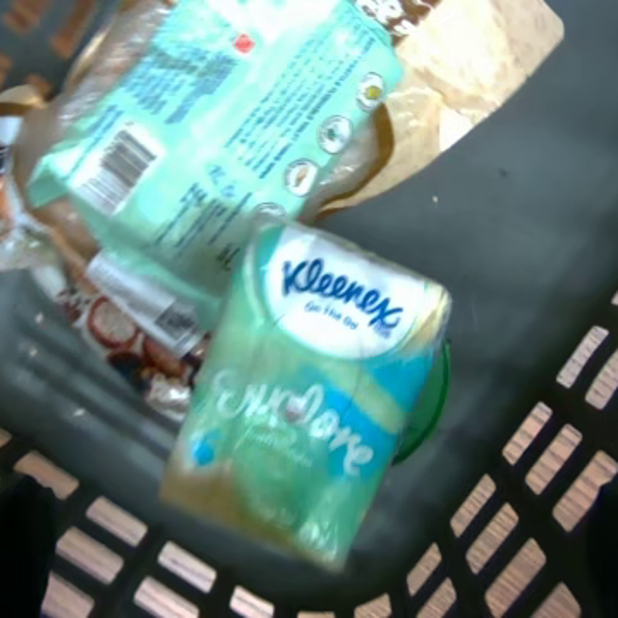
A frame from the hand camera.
jaw alignment to the packet @ x=327, y=337 (centimeters; positive means right and up) ... (0.3, 1.0)
the packet @ x=327, y=337 camera distance (centimeters) ... 12.9
